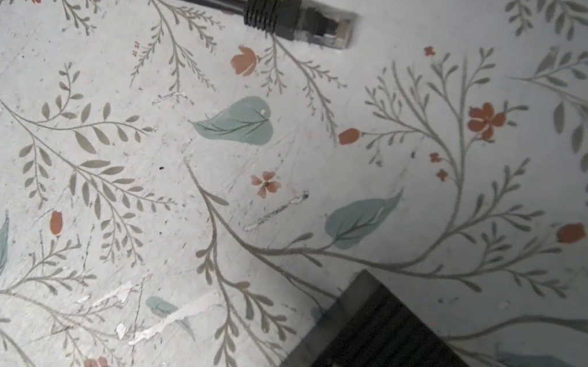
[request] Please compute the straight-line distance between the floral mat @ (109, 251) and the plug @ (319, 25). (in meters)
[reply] Straight line: 0.123 m.
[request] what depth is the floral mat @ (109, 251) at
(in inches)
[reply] Close to 6.1 in.
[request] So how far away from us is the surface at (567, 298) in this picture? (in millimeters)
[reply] Somewhere near 162 mm.
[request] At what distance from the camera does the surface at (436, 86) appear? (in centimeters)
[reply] The surface at (436, 86) sits about 16.5 cm away.
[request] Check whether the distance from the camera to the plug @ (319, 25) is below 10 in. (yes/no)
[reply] Yes.
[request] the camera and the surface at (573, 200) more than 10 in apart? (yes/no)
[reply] No.
